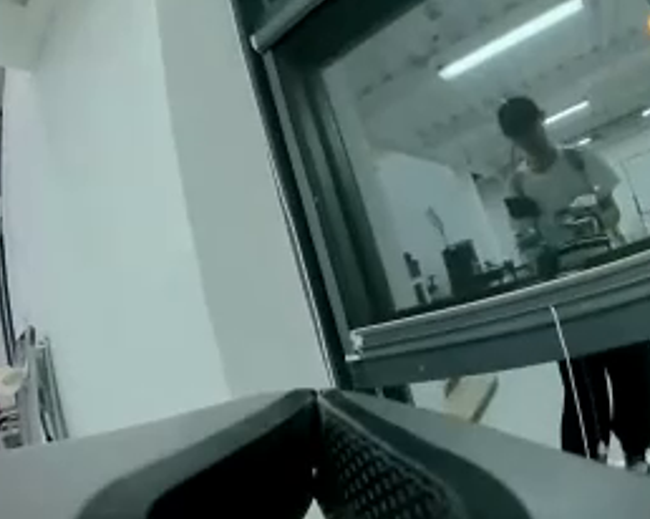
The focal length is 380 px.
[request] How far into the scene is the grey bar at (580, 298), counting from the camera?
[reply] I'd estimate 0.477 m.
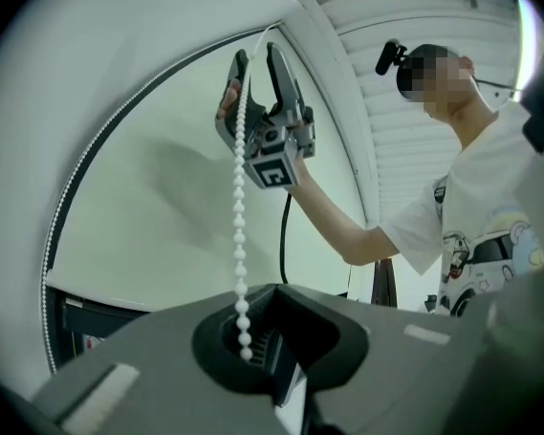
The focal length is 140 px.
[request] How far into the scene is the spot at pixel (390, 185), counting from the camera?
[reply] I'd estimate 2.012 m.
